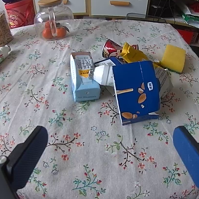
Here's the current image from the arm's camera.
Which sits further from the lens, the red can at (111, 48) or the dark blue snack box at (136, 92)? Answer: I think the red can.
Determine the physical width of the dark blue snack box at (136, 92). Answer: Something like 7.5cm.
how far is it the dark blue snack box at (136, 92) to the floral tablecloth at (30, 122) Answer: Best guess: 19.8cm.
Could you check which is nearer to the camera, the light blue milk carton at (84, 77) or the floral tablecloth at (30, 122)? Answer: the floral tablecloth
